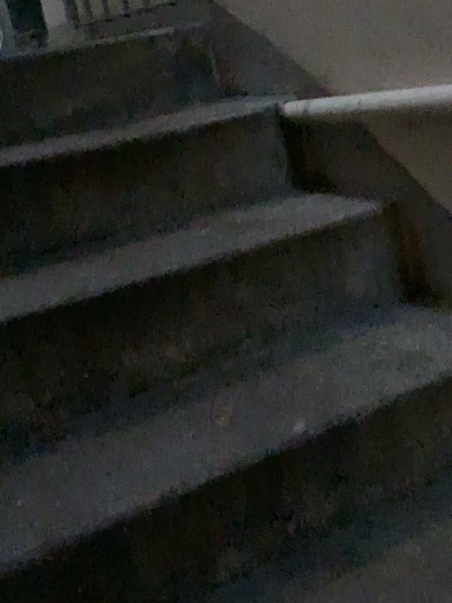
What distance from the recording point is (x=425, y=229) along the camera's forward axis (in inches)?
61.8

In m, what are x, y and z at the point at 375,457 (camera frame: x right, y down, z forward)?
(0.22, 0.22, 1.25)

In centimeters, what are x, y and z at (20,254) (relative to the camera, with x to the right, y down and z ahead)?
(-36, -8, 159)

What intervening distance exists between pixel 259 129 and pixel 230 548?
3.04ft

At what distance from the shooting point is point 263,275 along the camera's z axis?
1.49m

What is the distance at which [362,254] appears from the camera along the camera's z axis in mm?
1575

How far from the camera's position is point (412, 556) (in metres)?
1.15

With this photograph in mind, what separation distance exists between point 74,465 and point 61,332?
0.74ft

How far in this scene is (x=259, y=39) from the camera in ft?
6.19

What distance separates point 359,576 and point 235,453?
0.23 m

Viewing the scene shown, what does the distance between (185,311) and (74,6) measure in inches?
63.7

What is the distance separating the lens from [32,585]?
3.39 feet

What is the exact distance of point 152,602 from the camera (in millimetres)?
1118

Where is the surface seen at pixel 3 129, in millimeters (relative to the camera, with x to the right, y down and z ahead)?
(-458, -353, 1865)

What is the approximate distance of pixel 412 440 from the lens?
1.27 meters

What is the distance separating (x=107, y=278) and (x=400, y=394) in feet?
1.62

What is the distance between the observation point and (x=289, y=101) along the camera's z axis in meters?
1.72
